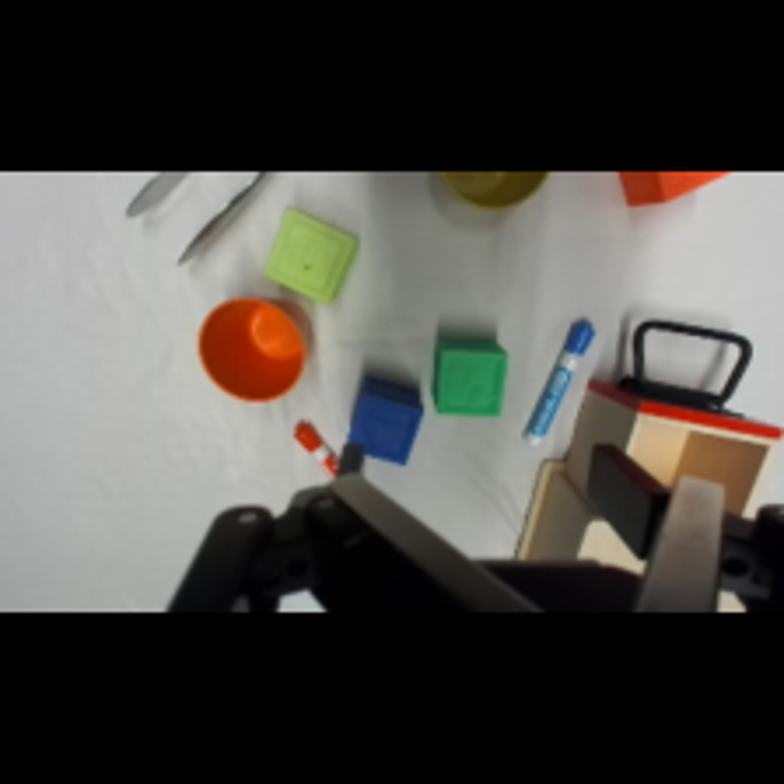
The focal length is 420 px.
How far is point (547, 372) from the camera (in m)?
0.401
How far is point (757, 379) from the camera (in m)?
0.400
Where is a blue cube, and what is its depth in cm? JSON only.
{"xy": [386, 418], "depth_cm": 36.6}
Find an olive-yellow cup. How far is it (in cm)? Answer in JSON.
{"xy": [481, 190], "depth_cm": 34.7}
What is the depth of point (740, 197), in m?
0.350
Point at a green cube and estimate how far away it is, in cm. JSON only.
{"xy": [313, 257], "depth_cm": 32.5}
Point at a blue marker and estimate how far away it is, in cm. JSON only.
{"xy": [582, 334], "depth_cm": 37.6}
